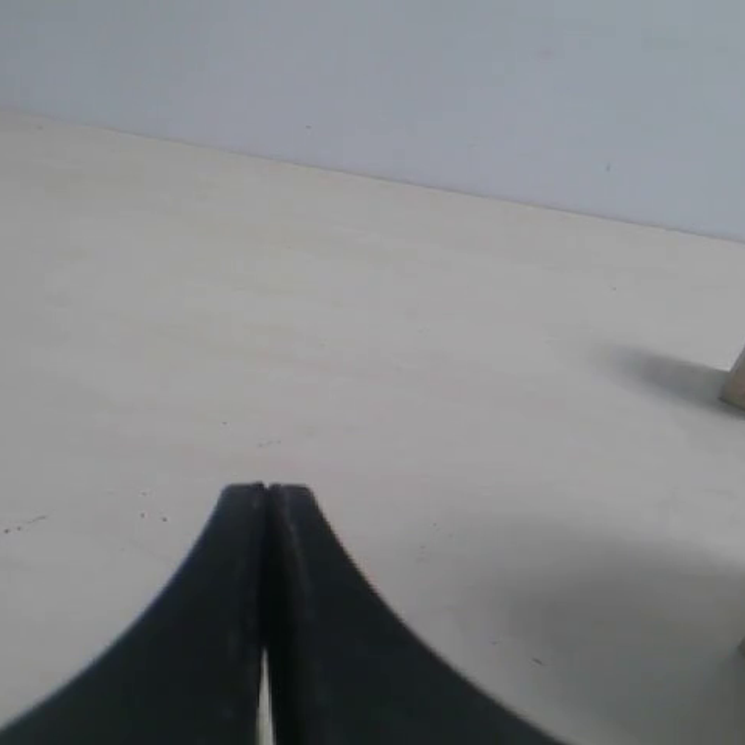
> how far forward along the tool axis is the smallest pale cube at [742, 391] relative to the finger tips
Measure in mm.
Depth-wise, along the approach, the smallest pale cube at [742, 391] lies in front of the fingers by 313 millimetres.
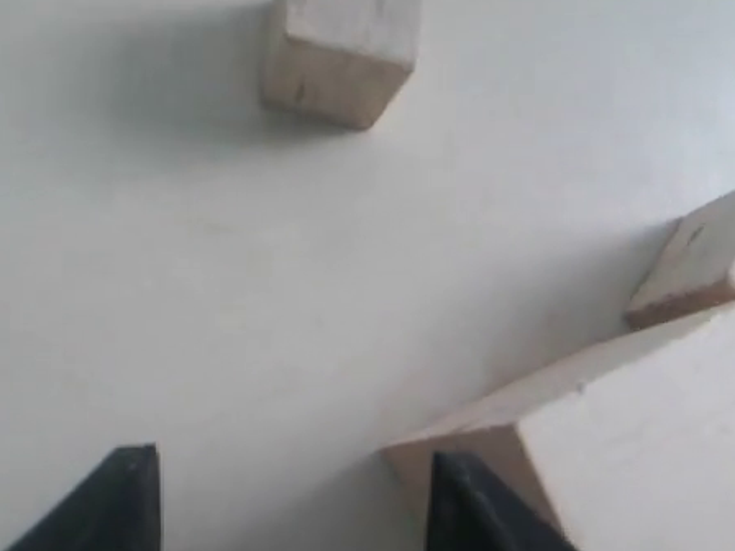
> how far forward along the tool axis is the largest pale wood cube at [665, 445] relative to the finger tips
Measure in mm.
Depth-wise, along the approach, the largest pale wood cube at [665, 445] lies in front of the fingers by 53 millimetres.
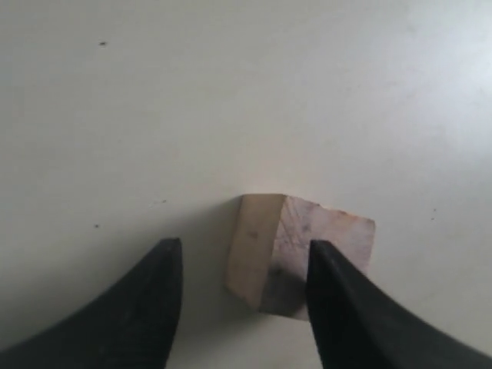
> how far forward along the tool axis is the smallest pale cube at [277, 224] relative to the finger tips
Measure in mm.
Depth-wise, along the approach, the smallest pale cube lies in front of the fingers by 9 millimetres.
